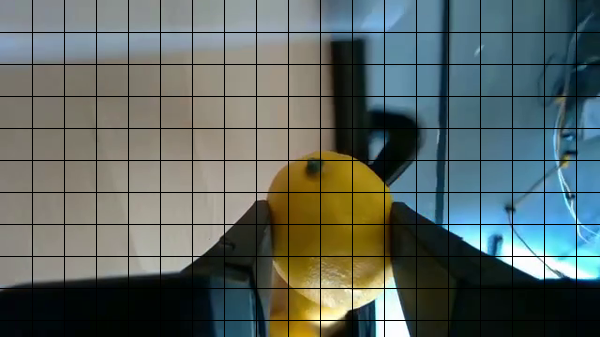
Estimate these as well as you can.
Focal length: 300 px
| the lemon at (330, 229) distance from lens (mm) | 91 |
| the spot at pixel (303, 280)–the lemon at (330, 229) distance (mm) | 20 |
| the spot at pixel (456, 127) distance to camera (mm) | 1668 |
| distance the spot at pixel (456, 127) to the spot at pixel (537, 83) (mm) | 823 |
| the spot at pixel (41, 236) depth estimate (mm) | 157 |
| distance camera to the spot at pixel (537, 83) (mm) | 1969 |
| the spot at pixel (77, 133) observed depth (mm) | 153 |
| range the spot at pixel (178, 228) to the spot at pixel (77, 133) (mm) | 76 |
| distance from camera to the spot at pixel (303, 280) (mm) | 97 |
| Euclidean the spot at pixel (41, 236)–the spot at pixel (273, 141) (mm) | 137 |
